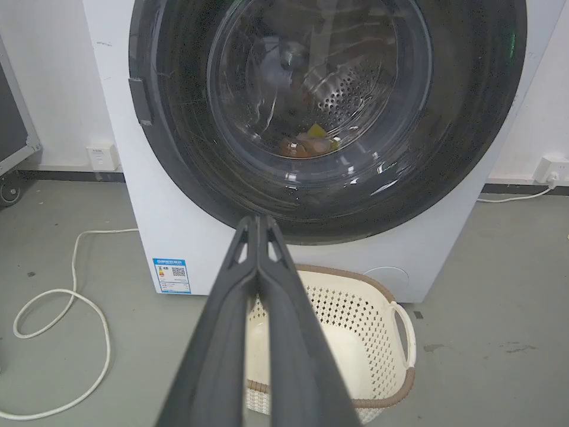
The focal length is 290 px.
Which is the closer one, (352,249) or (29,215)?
(352,249)

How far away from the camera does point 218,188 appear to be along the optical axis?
0.46 meters

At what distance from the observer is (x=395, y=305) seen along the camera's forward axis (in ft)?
1.71

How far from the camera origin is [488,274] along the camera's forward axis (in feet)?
2.69

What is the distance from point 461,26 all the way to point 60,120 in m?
1.19

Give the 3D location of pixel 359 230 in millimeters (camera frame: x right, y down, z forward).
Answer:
(124, 29, 495)

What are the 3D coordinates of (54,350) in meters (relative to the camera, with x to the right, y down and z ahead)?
(-0.476, 0.285, 0.558)

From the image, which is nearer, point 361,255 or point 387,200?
point 387,200

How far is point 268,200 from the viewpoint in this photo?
1.569 feet

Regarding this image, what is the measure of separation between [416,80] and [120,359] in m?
0.72

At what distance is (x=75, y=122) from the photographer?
3.183 feet

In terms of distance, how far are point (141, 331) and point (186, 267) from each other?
17.4 cm

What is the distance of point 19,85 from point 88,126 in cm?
25.1

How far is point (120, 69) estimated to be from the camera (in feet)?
1.23

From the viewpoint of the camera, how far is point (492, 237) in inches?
37.52

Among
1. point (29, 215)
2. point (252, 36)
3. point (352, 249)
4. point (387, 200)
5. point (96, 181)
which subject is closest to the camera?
point (252, 36)

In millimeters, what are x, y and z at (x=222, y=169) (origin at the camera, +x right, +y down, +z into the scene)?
(-98, -69, 452)

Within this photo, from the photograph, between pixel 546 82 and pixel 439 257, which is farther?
pixel 546 82

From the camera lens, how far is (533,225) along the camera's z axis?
1.01 metres

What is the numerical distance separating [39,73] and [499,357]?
1.50 m

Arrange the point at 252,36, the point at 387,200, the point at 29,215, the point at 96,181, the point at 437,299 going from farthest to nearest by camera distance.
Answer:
the point at 96,181
the point at 29,215
the point at 437,299
the point at 387,200
the point at 252,36

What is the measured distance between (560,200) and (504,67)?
3.717ft

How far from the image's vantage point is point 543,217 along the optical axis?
3.456 ft
